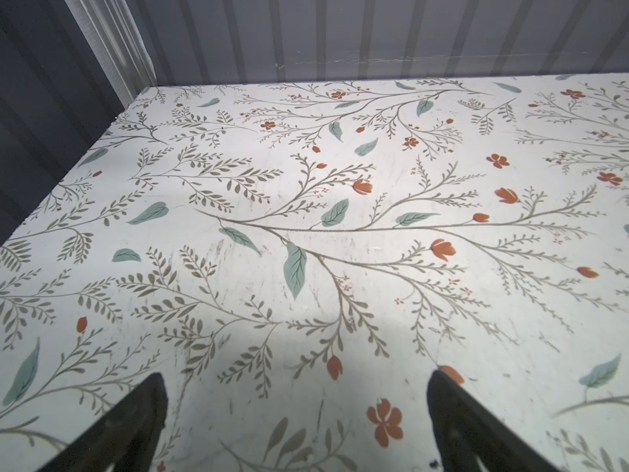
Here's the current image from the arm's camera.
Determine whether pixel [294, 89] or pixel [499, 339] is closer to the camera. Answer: pixel [499, 339]
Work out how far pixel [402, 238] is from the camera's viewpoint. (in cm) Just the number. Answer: 18.9
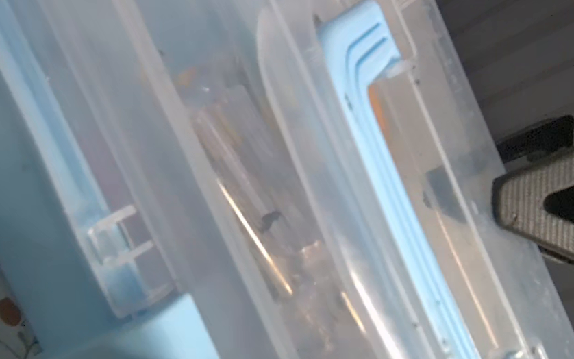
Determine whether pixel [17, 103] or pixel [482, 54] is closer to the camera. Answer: pixel [17, 103]
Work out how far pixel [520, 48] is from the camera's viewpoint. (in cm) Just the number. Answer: 70.6
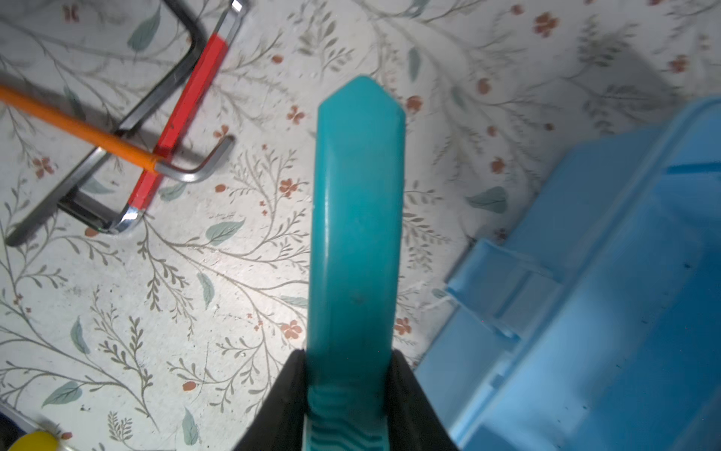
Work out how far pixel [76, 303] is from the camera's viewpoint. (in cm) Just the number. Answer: 19.3
